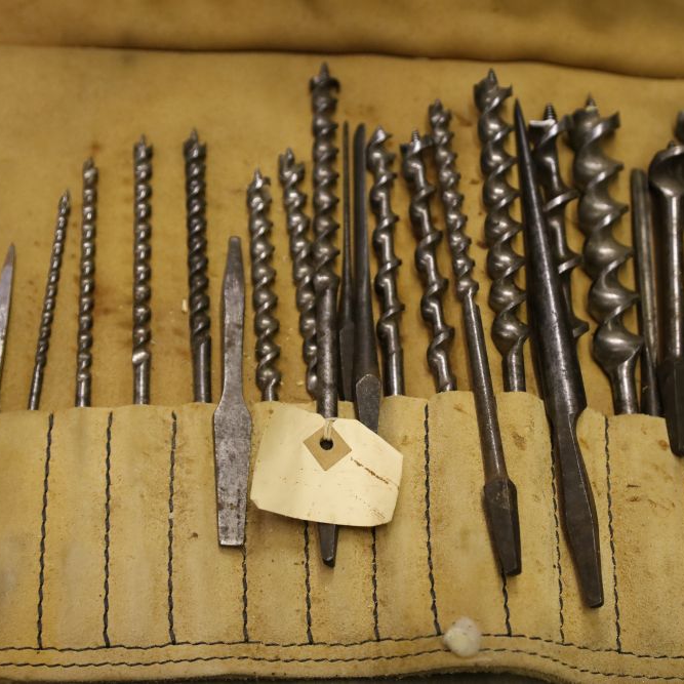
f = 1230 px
The real-world length of the shiny steel bit located at x=560, y=374 comes to approximately 22 cm.
The real-world length of the twist drill bit located at x=325, y=259 comes to approximately 23 cm.
A grasp on the shiny steel bit located at x=560, y=374 requires a jaw opening of about 2 cm.
The paper price tag is roughly 6 cm across.
